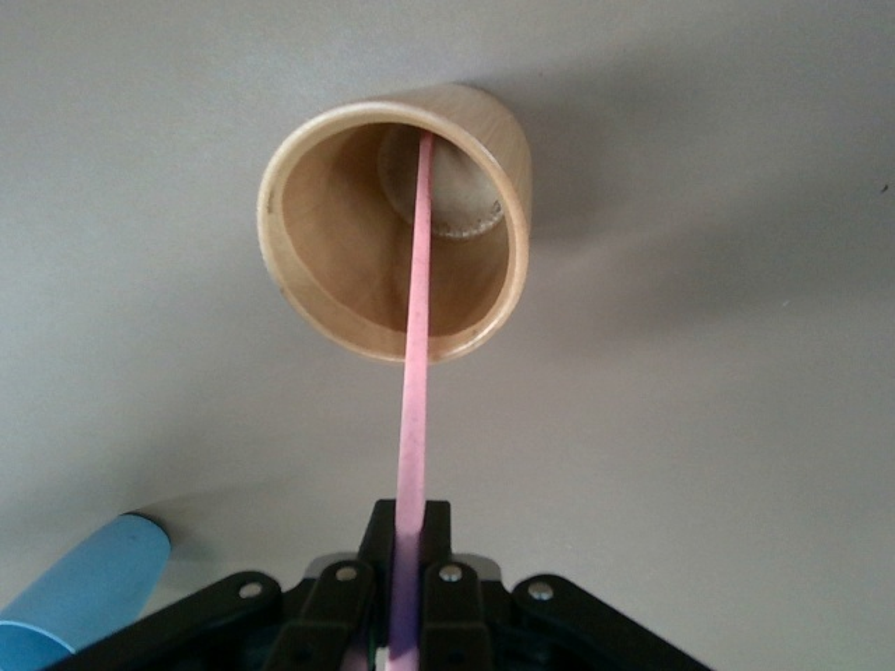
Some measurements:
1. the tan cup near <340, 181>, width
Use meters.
Approximately 0.082 m
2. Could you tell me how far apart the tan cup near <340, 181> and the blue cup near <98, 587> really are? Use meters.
Approximately 0.344 m
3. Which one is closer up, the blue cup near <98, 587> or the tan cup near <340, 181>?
The tan cup
